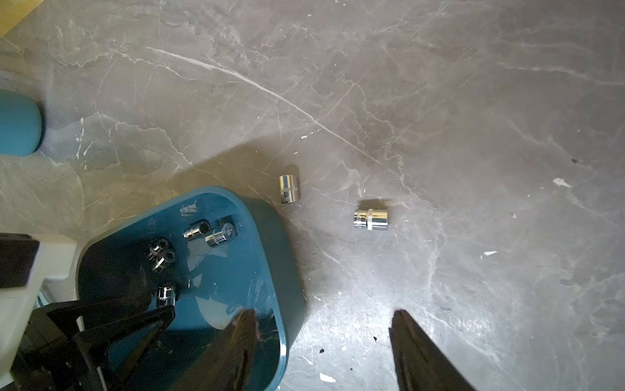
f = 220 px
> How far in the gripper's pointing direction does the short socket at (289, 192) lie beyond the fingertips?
around 13.3 centimetres
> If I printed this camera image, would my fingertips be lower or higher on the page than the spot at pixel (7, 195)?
lower
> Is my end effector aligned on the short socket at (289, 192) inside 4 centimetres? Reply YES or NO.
YES
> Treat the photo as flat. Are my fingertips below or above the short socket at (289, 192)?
below
